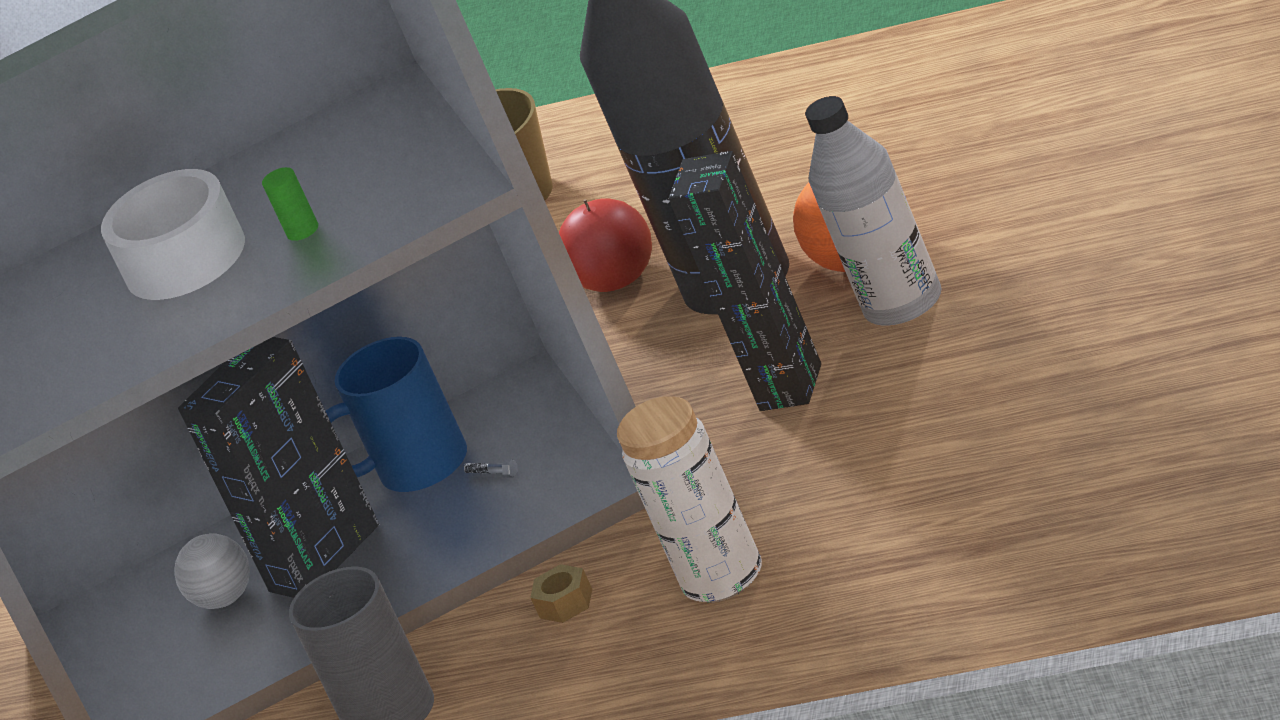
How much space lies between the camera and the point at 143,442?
4540mm

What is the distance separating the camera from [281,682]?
172.95 inches

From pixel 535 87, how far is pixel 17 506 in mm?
2255

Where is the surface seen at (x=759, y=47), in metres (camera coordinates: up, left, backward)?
(0.347, -0.133, -6.612)

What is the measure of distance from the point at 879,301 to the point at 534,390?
11.14 inches

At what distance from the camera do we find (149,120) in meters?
4.422

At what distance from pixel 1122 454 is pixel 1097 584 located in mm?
146

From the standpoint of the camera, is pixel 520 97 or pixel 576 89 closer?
pixel 520 97

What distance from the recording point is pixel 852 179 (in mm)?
4441

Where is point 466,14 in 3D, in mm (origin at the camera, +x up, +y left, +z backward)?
(400, 201, -6904)

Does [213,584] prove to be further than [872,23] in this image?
No

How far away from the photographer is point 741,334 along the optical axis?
14.561ft

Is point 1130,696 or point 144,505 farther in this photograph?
point 144,505

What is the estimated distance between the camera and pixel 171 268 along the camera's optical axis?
14.132ft

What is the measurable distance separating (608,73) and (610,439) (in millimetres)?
276

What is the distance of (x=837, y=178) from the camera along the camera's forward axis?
4.442m

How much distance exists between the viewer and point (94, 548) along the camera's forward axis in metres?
4.566
